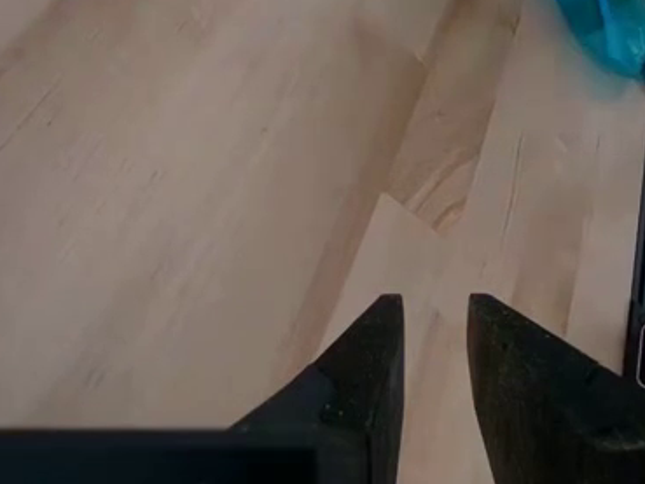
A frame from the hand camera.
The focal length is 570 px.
What is the distance between the point at (518, 409) and the point at (348, 273), measured point to point (centimetres)? A rough figure will do.
16 centimetres
Along the viewing direction, how far away is the point at (16, 338) (centimetres)? A rough figure will do.
17 centimetres
Is it the point at (401, 483) or the point at (518, 409) that's closer to the camera?
the point at (518, 409)
Where along the depth axis is the point at (348, 273), counting from the camera (centimetres)? A rough figure will do.
23 centimetres
Tell me the distance from the viewpoint to the point at (305, 276). Use centimetres. A rough figure will do.
22 centimetres
What is the distance between the camera and the point at (640, 219) (centimetres)? A rough figure will do.
37 centimetres
Give the depth of the point at (415, 203) relative to the camera. Use centimetres. A rough figure will do.
26 centimetres
